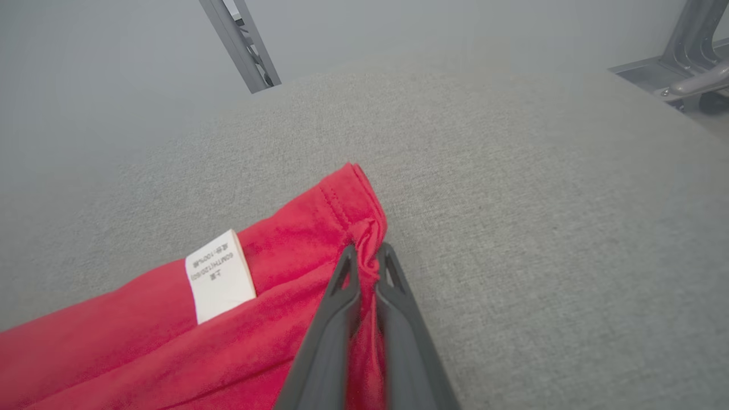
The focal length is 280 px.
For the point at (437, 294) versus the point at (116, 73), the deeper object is the point at (116, 73).
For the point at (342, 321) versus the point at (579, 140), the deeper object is the point at (579, 140).
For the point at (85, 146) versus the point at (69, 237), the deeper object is the point at (85, 146).
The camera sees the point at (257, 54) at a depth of 22 in.
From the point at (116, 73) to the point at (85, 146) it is 8 in.
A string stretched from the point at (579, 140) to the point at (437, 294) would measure 5 in.
